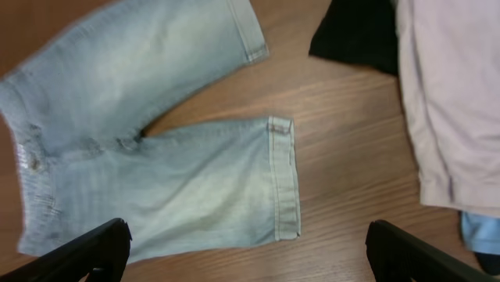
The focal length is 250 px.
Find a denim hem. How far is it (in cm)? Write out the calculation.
Pixel: (282, 151)
Edge pixels: (280, 118), (288, 239)
Span in pixels = √((288 − 280)² + (239 − 118)²) = 121 px
True span ≈ 18.4 cm
Depth = focal length × true span ÷ span in pixels = 250 × 18.4 ÷ 121 = 38.0 cm
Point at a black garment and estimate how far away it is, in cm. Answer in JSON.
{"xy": [355, 39], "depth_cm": 35.9}
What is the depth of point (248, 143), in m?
0.401
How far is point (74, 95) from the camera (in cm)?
47.3
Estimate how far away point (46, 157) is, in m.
0.486
